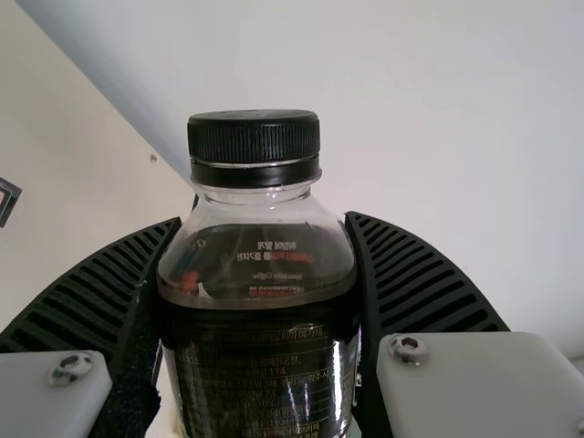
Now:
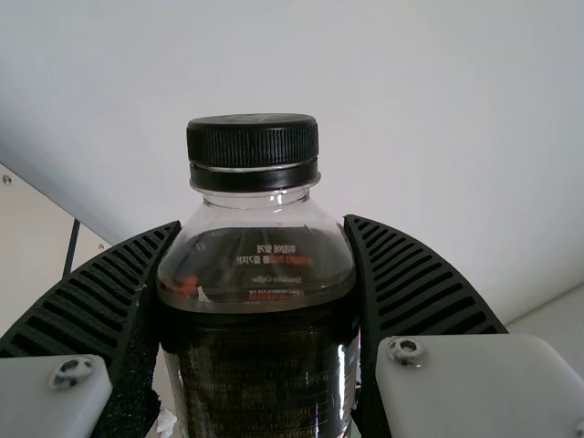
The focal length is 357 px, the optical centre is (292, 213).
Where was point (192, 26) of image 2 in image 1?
[326, 39]
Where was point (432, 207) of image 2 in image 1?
[536, 225]
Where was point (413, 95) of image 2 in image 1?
[537, 112]
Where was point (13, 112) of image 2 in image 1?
[164, 106]
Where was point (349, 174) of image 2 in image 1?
[451, 184]
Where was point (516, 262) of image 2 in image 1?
out of view
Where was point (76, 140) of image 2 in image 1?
hidden
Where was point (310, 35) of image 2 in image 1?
[437, 50]
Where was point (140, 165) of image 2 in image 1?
hidden
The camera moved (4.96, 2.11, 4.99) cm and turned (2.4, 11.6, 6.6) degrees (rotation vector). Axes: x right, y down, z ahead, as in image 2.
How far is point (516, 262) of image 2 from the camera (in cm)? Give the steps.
Match in image 1: out of view, so can't triangulate
Depth: about 102.8 cm
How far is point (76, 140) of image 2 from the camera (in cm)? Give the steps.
Match in image 1: hidden, so can't triangulate
Depth: about 58.0 cm
